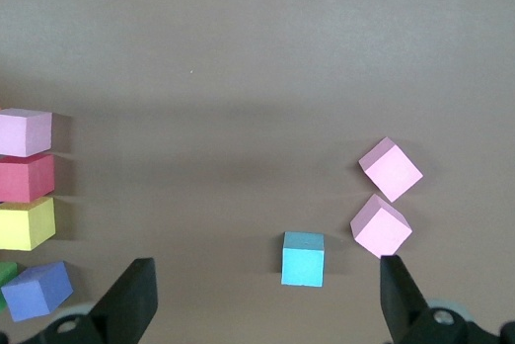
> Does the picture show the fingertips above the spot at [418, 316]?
Yes.
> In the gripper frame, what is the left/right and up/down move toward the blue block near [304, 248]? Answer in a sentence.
The alignment correction needed for the blue block near [304, 248] in gripper coordinates is 2.9 centimeters right and 17.4 centimeters down.
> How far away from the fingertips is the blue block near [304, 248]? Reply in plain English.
Distance from the fingertips to the blue block near [304, 248]: 42.4 centimeters.
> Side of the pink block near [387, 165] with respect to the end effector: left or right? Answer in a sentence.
Relative to the gripper, the pink block near [387, 165] is on the right.
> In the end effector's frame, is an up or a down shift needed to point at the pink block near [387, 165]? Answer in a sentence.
In the gripper frame, the vertical direction toward the pink block near [387, 165] is down.
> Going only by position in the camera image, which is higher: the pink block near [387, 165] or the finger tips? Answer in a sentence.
In the camera image, the pink block near [387, 165] appears higher than the finger tips.
